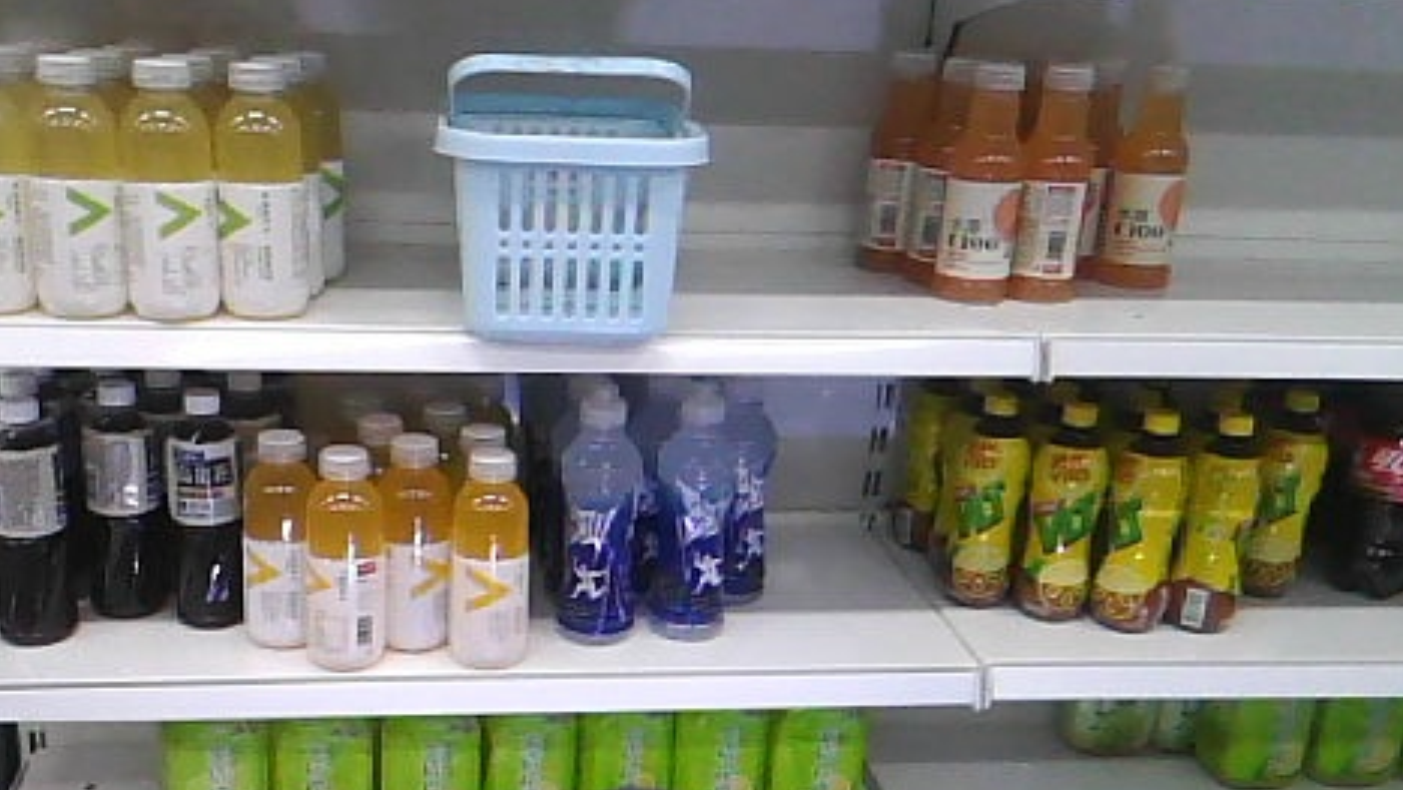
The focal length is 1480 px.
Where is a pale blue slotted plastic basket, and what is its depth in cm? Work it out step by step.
Position in the image: (566, 211)
Endpoints: (453, 196), (684, 202)
Apparent span = sqrt((684 - 453)^2 + (202 - 196)^2) = 231 px
True span ≈ 16.6 cm
Depth = focal length * true span / apparent span = 1480 * 16.6 / 231 = 106.4 cm
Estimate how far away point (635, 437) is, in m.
1.31
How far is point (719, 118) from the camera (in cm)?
144.1
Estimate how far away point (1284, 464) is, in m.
1.41
